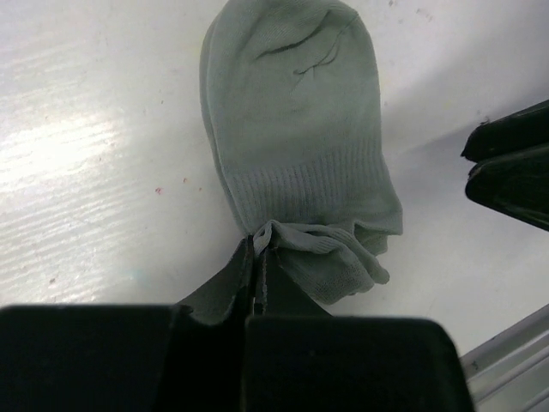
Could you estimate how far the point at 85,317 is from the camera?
0.110 ft

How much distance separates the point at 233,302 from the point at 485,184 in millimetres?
81

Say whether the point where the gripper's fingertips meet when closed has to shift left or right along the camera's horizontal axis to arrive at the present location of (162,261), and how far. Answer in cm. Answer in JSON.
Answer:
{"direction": "left", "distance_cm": 4.3}

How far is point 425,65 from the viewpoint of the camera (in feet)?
0.576

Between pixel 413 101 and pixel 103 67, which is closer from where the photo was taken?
pixel 103 67

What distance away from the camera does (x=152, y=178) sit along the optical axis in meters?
0.143

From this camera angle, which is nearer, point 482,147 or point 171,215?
point 482,147

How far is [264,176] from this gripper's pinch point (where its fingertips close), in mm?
32

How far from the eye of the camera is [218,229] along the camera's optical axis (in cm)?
15.4

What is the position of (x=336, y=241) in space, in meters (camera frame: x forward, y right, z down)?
(0.151, 0.028, 0.015)

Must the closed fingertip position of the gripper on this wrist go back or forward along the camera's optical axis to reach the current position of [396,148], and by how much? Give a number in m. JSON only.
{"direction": "forward", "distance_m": 0.027}

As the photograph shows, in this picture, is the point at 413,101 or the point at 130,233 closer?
the point at 130,233

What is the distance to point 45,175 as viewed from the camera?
0.132 m

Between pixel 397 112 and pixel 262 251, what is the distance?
106 mm

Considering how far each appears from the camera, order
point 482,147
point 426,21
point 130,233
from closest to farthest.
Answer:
point 482,147 < point 130,233 < point 426,21

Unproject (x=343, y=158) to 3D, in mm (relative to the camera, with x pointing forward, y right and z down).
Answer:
(158, 33, -23)

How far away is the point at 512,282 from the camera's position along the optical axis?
0.692ft

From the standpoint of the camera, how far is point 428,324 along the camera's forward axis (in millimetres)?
33

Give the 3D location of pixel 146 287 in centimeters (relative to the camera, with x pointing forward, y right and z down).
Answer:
(14.7, -5.6, 3.5)

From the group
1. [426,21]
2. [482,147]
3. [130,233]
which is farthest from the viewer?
[426,21]

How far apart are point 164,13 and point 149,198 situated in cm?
7.7

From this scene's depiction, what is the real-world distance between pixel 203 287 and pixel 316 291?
77 mm

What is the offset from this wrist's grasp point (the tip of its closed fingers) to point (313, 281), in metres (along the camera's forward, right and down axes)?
(0.005, 0.024, 0.016)

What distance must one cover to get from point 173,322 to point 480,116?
0.211 metres

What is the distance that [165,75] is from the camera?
0.140 m

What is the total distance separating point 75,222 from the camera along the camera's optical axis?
0.137 m

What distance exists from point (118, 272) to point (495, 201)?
143mm
